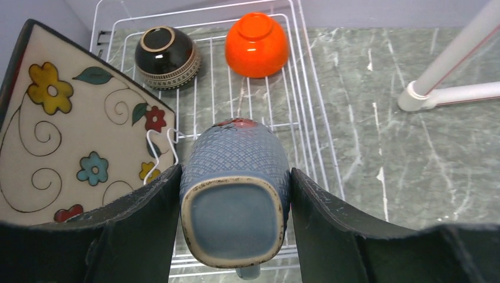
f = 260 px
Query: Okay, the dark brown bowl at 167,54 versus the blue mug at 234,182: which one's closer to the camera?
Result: The blue mug
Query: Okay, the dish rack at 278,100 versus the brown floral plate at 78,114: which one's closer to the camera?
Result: The brown floral plate
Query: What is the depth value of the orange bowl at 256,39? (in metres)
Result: Roughly 0.381m
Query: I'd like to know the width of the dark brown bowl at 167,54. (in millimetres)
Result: Roughly 98mm
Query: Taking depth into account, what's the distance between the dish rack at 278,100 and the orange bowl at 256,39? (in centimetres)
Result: Roughly 10.5cm
